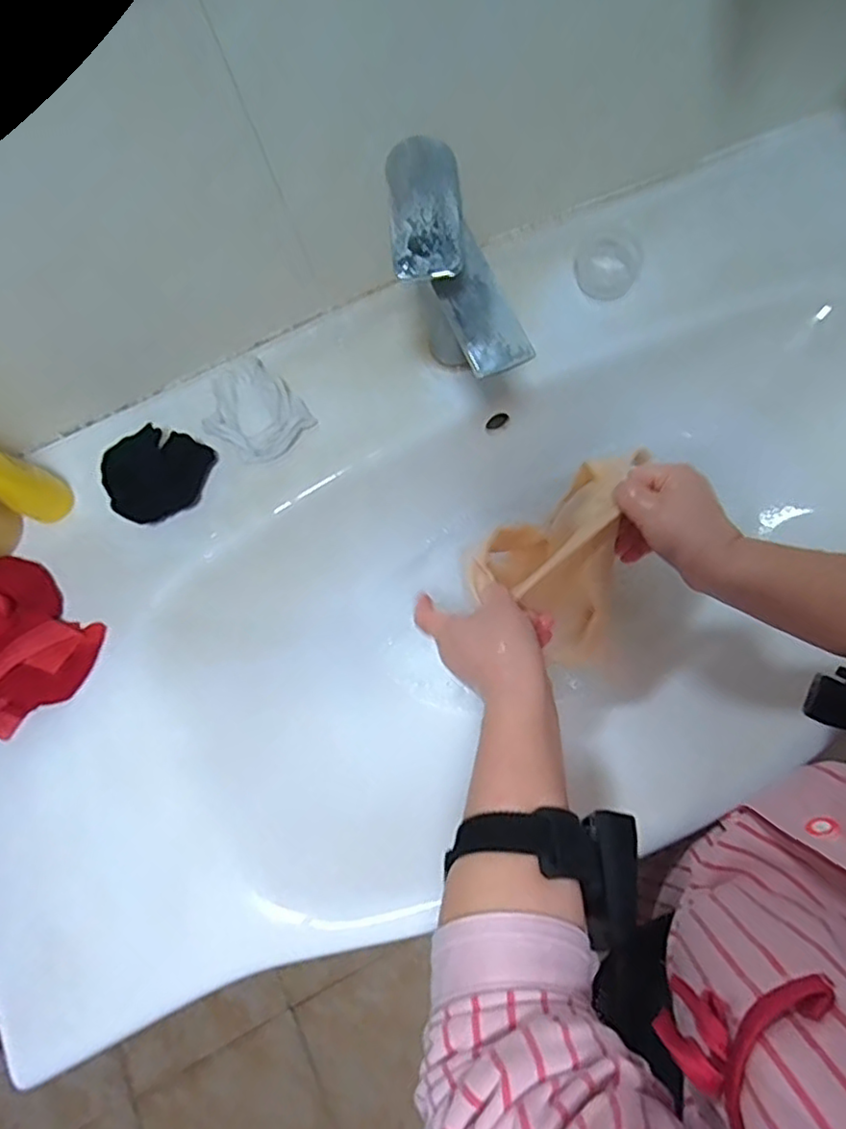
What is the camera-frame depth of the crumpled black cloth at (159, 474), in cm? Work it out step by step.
Edge pixels: (100, 463), (217, 462)
Physical size across the line of sight: about 9.6 cm
Size in the image = sqrt((217 - 100)^2 + (463 - 462)^2) = 117 px
Focal length: about 630 px
Distance = focal length * physical size / size in the image = 630 * 9.6 / 117 = 51.7 cm
